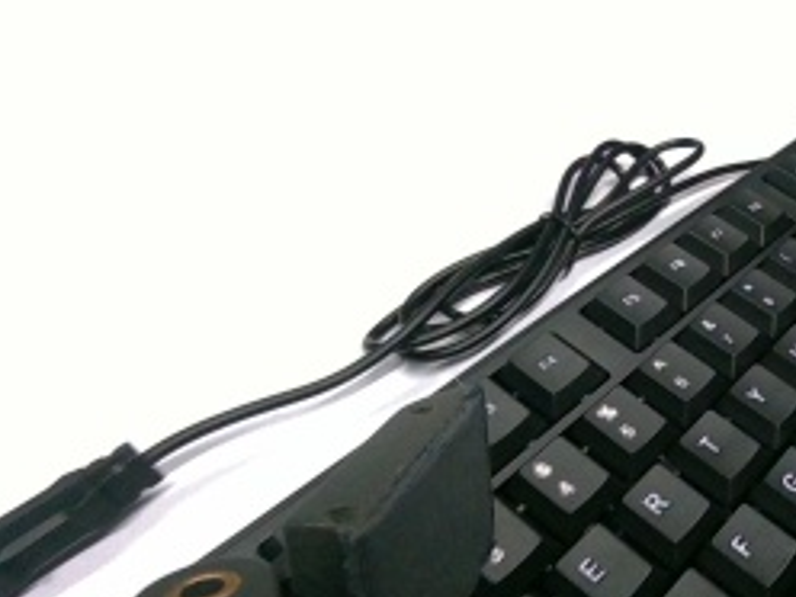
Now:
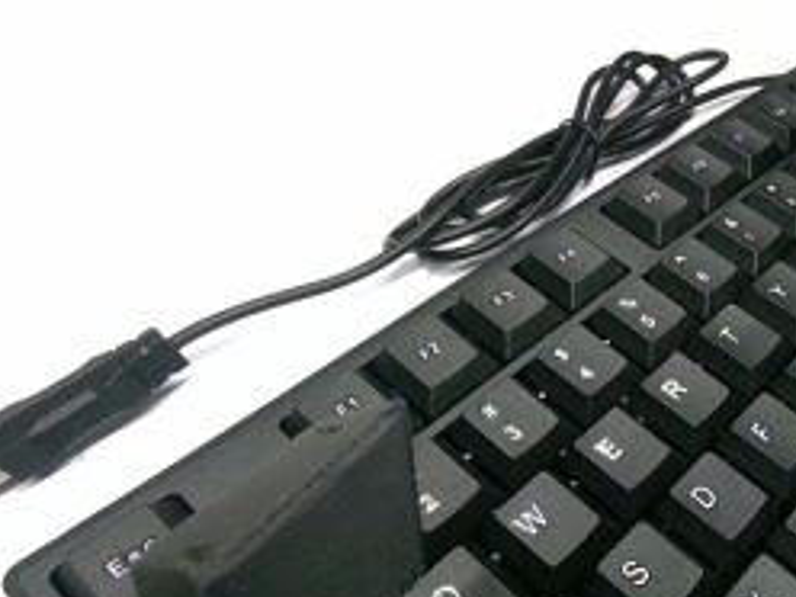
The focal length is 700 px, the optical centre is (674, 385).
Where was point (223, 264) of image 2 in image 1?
[200, 366]
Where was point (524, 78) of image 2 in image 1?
[504, 165]
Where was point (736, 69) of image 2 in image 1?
[712, 157]
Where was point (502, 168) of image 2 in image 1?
[485, 262]
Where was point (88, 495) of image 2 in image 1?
out of view
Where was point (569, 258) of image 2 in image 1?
[549, 366]
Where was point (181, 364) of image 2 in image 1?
[155, 479]
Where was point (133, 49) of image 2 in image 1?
[112, 139]
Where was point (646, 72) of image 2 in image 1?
[625, 160]
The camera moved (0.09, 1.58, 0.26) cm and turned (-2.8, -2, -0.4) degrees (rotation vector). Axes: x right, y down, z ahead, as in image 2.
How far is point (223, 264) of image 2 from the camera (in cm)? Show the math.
Match in image 1: (200, 366)
Lens distortion: small
With the camera's turn undone = (200, 366) rotated by (2.8, 2, 0.4) degrees = (234, 329)
Shift in y = 329 - 264 = 65 px
Pixels from centre = 329 - 385 = -56 px
Depth = (focal length × move down - pixels from centre × move ahead) / shift = (700 × 1.58 - (-56) × 0.26) / 65 = (1106 - (-14.56)) / 65 = 1120.56 / 65 = 17.2 cm
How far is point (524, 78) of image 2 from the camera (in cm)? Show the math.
Match in image 1: (504, 165)
Lens distortion: small
With the camera's turn undone = (504, 165) rotated by (2.8, 2, 0.4) degrees = (529, 128)
Shift in y = 128 - 78 = 50 px
Pixels from centre = 128 - 385 = -257 px
Depth = (focal length × move down - pixels from centre × move ahead) / shift = (700 × 1.58 - (-257) × 0.26) / 50 = (1106 - (-66.82)) / 50 = 1172.82 / 50 = 23.5 cm
